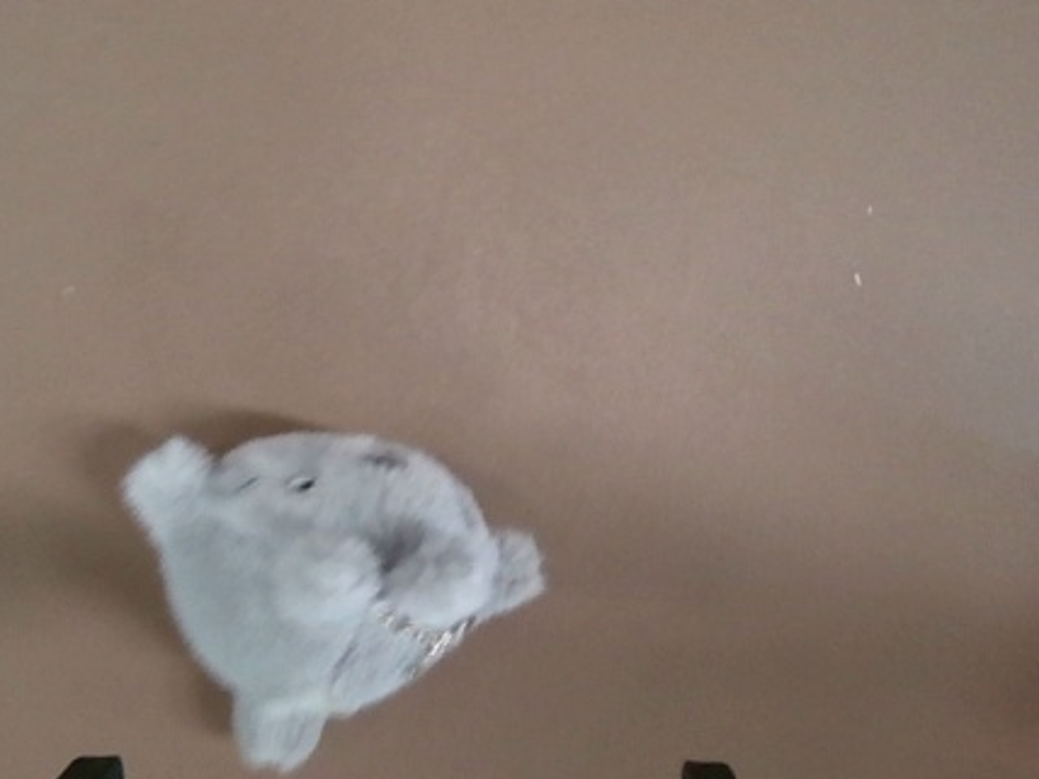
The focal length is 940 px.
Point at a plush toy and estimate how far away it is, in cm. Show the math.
Pixel: (333, 559)
Endpoints: (185, 637), (434, 459)
Apparent size = √((434 − 185)² + (637 − 459)²) = 306 px
Real size ≈ 8.0 cm
Distance from the camera = focal length × real size ÷ apparent size = 940 × 8.0 ÷ 306 = 24.6 cm
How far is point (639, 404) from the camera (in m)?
0.319
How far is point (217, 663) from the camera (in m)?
0.242
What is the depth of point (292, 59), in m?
0.266
